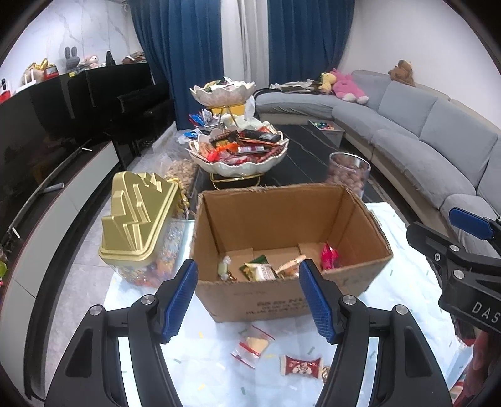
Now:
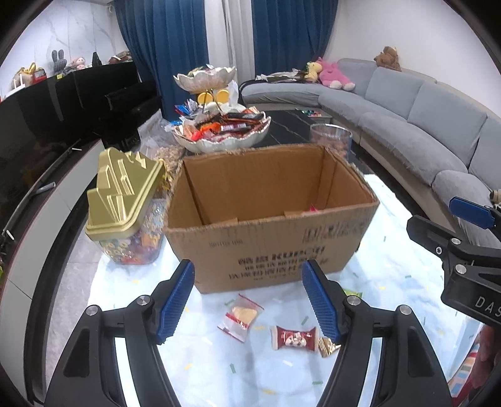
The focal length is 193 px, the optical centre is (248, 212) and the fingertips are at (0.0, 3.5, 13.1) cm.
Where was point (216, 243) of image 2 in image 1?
[234, 283]
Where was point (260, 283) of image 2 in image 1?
[273, 316]
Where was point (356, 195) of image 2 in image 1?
[371, 243]
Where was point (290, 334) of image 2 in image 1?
[297, 363]
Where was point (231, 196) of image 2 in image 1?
[249, 229]
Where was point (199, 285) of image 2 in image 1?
[215, 317]
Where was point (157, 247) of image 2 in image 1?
[171, 272]
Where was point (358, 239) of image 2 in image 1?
[368, 283]
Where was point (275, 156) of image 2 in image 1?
[295, 194]
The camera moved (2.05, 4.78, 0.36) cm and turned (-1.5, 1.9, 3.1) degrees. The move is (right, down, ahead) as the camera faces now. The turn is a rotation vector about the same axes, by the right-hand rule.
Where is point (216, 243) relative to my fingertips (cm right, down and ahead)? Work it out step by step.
Match in image 1: (234, 283)
Lens distortion: too large to triangulate
Depth by eye ≈ 18.3 cm
Right of the camera = (x - centre x) · depth / focal length = (216 - 248) · 18.3 / 193 = -3.0 cm
Down from the camera = (y - centre y) · depth / focal length = (243 - 212) · 18.3 / 193 = 2.9 cm
Offset = (right, down, depth) - fingertips = (-3.0, 2.9, 18.3) - (0.0, 3.5, 13.1) = (-3.0, -0.6, 5.2) cm
Between the fingers? no
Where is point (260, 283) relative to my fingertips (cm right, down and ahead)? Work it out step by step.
Match in image 1: (273, 316)
Lens distortion: too large to triangulate
Depth by eye ≈ 26.2 cm
Right of the camera ≈ 1.8 cm
Down from the camera ≈ 10.2 cm
Offset = (right, down, depth) - fingertips = (1.8, 10.2, 26.2) - (0.0, 3.5, 13.1) = (1.8, 6.7, 13.1) cm
Between the fingers? no
